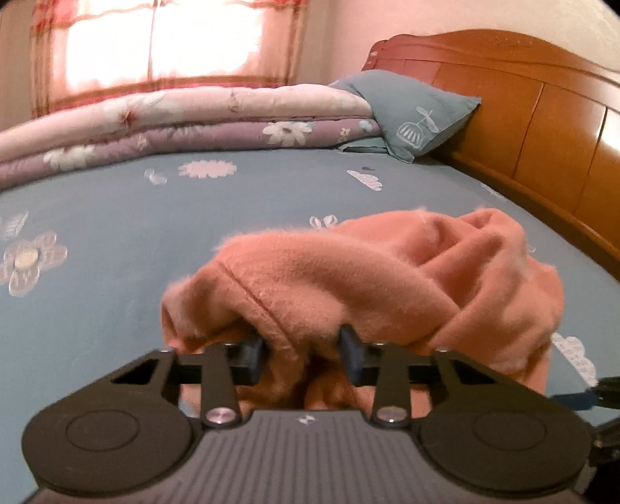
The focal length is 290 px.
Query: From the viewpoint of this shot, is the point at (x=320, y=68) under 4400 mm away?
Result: Yes.
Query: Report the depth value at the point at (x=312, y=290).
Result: 14.8 cm or so.
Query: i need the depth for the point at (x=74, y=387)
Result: Approximately 17.6 cm.
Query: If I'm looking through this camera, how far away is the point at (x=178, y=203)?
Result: 49.5 cm from the camera.
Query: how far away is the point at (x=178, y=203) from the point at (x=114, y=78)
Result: approx 197.6 cm
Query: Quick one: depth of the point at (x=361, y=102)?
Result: Depth: 98.6 cm.
